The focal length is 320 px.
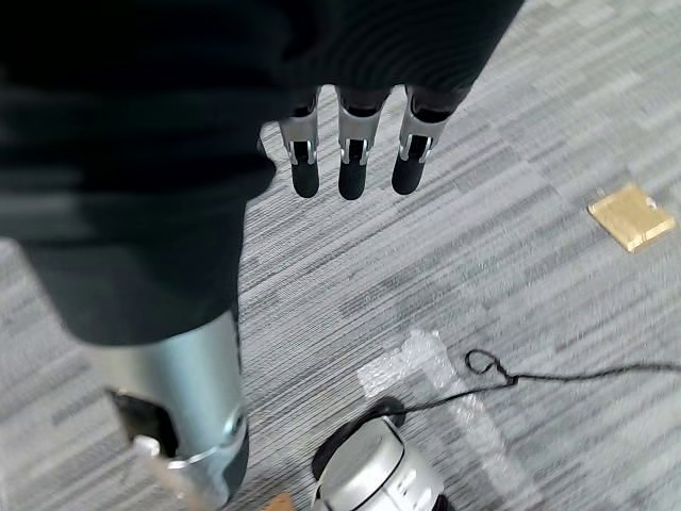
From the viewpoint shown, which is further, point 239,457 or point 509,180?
point 509,180

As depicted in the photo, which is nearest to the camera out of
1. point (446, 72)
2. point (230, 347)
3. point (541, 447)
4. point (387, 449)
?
point (446, 72)

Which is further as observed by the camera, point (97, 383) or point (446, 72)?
point (97, 383)

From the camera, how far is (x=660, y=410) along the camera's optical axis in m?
0.582

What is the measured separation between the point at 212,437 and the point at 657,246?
0.938 m

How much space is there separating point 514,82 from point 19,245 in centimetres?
108.3

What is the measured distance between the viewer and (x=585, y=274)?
0.680 metres

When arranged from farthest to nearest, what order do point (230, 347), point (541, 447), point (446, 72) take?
1. point (541, 447)
2. point (230, 347)
3. point (446, 72)

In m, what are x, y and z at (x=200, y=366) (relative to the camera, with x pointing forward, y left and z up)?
(0.097, 0.040, -0.030)

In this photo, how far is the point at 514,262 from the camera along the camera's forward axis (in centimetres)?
70.5

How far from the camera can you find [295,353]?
702mm

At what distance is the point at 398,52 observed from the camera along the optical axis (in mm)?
66

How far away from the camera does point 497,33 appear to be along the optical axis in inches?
2.68

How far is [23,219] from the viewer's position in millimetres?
62

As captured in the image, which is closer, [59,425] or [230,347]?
[230,347]

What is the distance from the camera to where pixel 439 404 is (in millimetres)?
637

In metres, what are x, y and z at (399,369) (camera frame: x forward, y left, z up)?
(0.666, -0.140, -0.212)

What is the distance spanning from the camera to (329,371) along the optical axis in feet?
2.235

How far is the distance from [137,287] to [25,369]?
990 mm

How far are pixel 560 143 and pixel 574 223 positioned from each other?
0.214 meters

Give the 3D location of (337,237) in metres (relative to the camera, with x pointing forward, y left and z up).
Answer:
(0.779, -0.014, 0.073)

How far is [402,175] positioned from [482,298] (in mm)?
609

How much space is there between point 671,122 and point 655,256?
369 millimetres
